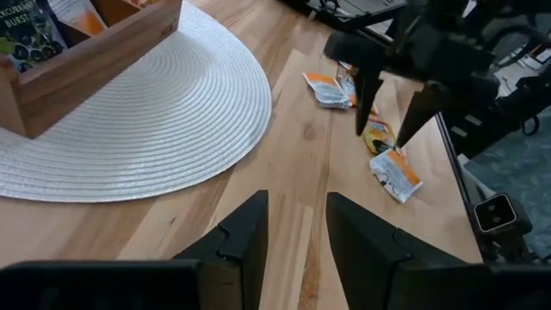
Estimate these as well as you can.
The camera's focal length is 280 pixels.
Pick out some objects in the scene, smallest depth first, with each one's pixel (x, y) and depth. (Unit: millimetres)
1. wooden box: [32, 101]; 192 mm
2. dark blackcurrant tea packet: [29, 36]; 202 mm
3. white round placemat: [195, 105]; 302 mm
4. orange and white packet: [390, 168]; 368 mm

